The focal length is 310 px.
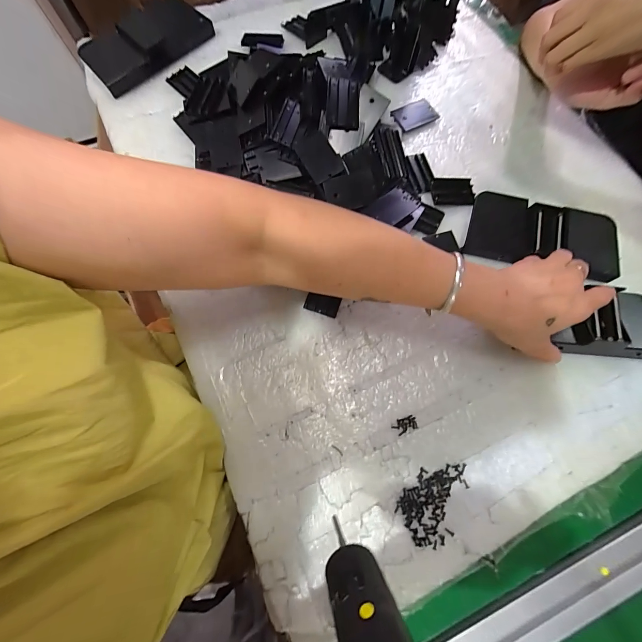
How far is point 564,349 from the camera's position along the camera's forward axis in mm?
313

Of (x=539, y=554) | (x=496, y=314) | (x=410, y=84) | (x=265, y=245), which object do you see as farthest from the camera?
(x=410, y=84)

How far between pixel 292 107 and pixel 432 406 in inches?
13.99

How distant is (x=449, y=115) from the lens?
1.325 feet

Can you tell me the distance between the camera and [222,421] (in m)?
0.294

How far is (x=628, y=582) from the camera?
0.273 m

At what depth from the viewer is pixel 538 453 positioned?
29.4cm

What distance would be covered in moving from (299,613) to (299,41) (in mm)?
653

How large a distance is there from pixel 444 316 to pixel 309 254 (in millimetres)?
185

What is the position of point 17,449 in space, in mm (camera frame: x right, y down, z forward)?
(-122, 52, 124)

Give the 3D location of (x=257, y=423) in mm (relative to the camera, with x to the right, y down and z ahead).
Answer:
(-61, 98, 296)

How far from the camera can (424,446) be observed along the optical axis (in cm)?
29.5

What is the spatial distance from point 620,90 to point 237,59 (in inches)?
16.57

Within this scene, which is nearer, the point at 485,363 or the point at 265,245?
the point at 265,245

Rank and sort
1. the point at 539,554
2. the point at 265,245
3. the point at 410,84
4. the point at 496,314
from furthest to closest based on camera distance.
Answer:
the point at 410,84, the point at 539,554, the point at 496,314, the point at 265,245

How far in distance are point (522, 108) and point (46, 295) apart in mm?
560

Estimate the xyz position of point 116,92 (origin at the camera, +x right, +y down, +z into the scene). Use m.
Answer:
(-0.255, -0.285, 0.384)

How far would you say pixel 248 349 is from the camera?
12.47 inches

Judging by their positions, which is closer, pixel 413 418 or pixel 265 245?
pixel 265 245

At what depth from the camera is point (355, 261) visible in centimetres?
22.3

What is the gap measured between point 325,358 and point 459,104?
0.383 meters

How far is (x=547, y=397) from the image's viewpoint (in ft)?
1.010

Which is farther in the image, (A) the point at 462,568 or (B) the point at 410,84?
(B) the point at 410,84
